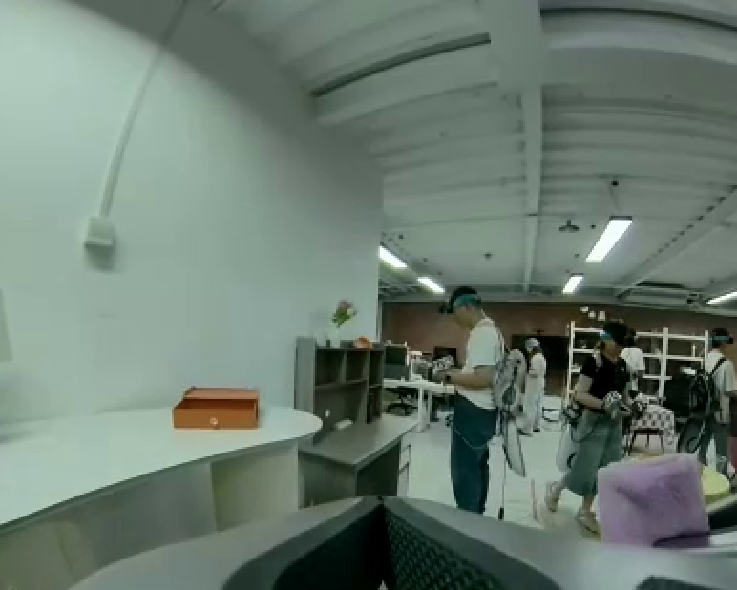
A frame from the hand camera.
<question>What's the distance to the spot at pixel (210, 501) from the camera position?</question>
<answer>0.98 metres</answer>
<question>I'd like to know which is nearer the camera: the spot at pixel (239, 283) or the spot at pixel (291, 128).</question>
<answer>The spot at pixel (239, 283)</answer>
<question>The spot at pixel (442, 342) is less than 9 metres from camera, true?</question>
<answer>Yes</answer>
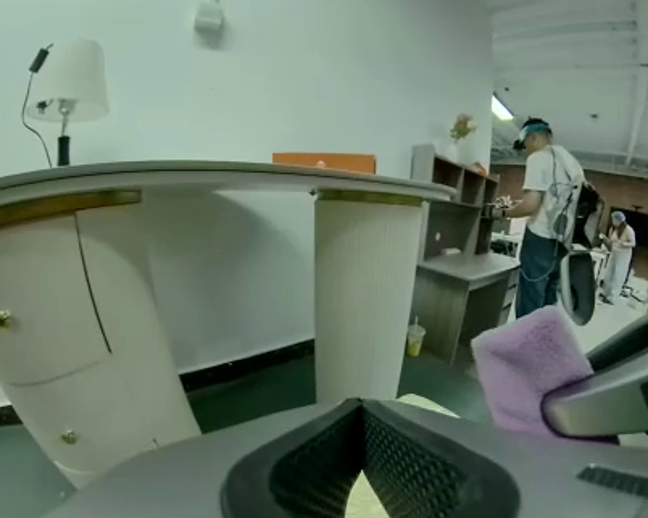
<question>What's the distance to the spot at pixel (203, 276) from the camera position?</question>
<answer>0.82 metres</answer>
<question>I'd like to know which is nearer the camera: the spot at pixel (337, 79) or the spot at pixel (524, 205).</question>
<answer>The spot at pixel (337, 79)</answer>
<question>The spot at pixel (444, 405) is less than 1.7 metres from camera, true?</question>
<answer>Yes</answer>
